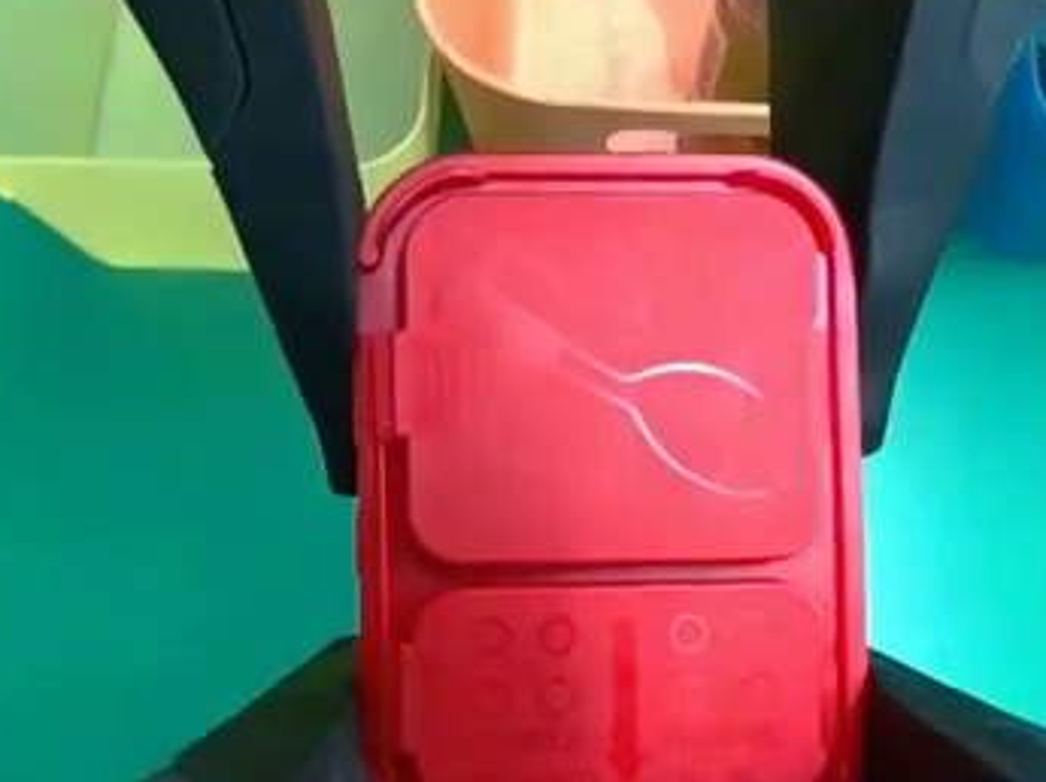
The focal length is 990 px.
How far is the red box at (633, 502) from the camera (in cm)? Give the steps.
Physical span ≈ 4.6 cm
Opposite edges: (358, 509), (858, 498)
Span in pixels = √((858 - 358)² + (509 - 498)²) = 500 px
Distance = focal length × physical span / span in pixels = 990 × 4.6 / 500 = 9.1 cm
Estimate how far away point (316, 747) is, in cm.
7.8
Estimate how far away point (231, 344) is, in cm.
30.0
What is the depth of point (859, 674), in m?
0.091
